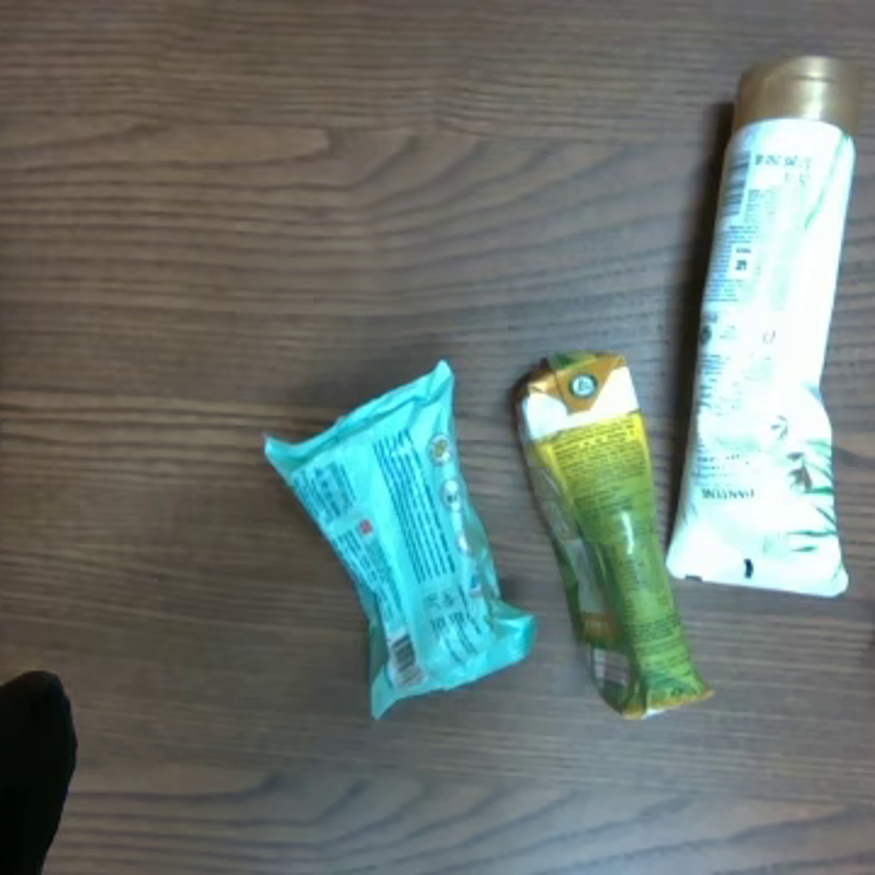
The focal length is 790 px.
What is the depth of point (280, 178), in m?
0.350
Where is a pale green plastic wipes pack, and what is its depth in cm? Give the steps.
Position in the image: (375, 475)
Edges: (357, 410), (469, 682)
Span in pixels = sqrt((469 - 357)**2 + (682 - 410)**2) = 294 px
Physical span ~ 12.1 cm
Depth = focal length * physical span / span in pixels = 790 * 12.1 / 294 = 32.5 cm
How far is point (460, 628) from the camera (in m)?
0.313
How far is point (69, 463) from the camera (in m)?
0.352
